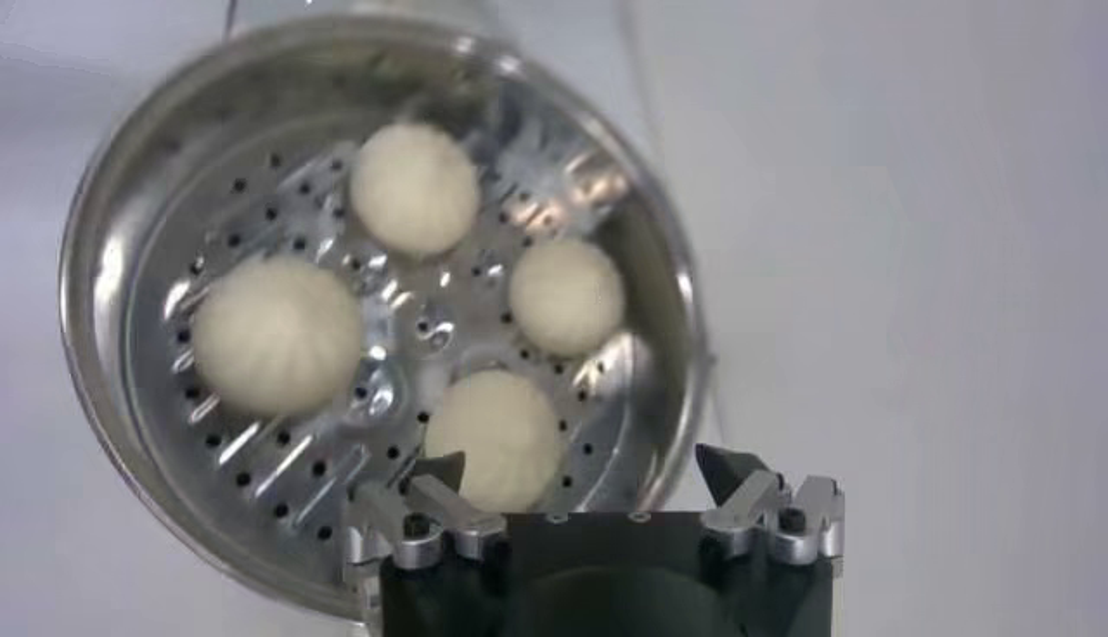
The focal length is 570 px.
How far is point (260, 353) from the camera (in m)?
0.254
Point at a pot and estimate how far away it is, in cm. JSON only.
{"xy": [109, 244], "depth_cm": 23.3}
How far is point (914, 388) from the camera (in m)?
0.418
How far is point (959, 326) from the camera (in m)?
0.399
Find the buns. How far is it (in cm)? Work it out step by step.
Location: (494, 438)
Opposite edges: (451, 386), (546, 491)
Apparent size = sqrt((546 - 451)^2 + (491 - 386)^2) = 142 px
True size: about 7.0 cm
Distance = focal length * true size / apparent size = 570 * 7.0 / 142 = 28.1 cm
